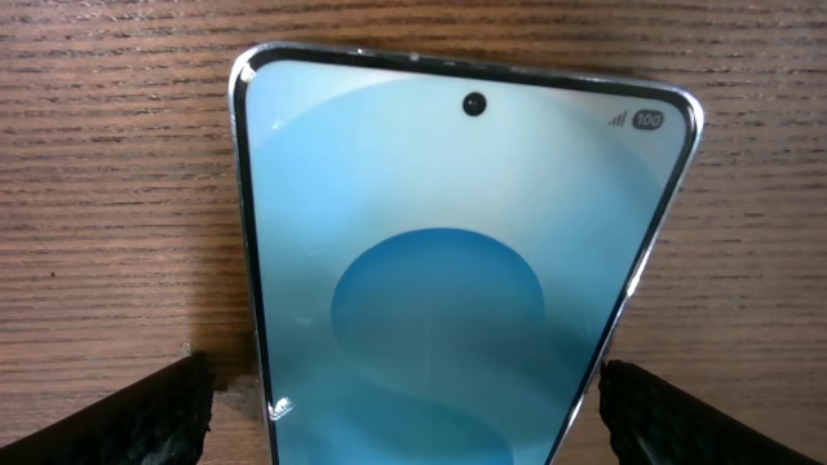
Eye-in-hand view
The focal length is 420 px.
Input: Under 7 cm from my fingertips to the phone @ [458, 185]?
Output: Yes
